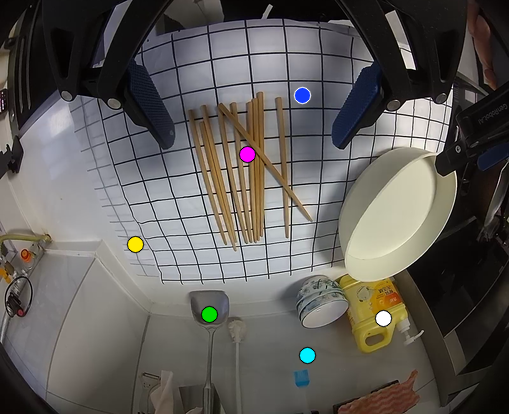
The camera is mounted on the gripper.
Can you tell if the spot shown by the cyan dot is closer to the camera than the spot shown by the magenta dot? no
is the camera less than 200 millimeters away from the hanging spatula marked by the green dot no
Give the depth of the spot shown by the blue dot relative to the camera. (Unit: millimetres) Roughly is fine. 231
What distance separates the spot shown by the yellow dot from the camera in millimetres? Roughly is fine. 354
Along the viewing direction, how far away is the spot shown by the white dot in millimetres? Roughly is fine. 295
